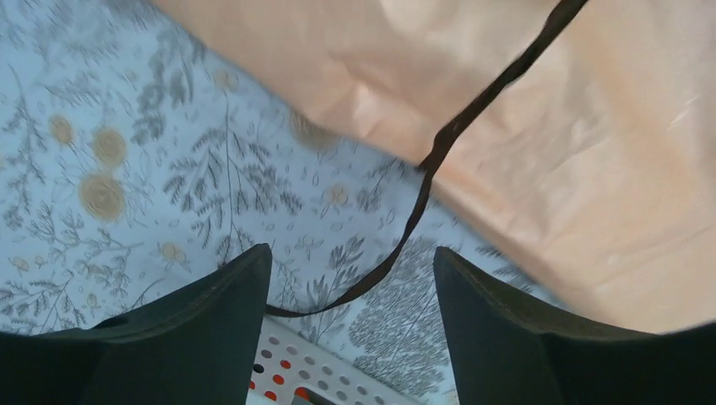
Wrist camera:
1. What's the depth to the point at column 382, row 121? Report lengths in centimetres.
18.7
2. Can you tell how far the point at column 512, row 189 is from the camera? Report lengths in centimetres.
18.1
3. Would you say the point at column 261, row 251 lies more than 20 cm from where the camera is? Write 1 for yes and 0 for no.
0
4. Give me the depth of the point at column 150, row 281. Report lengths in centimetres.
29.1
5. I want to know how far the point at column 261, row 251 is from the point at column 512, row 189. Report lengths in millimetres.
124
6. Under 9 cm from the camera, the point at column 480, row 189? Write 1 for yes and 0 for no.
0
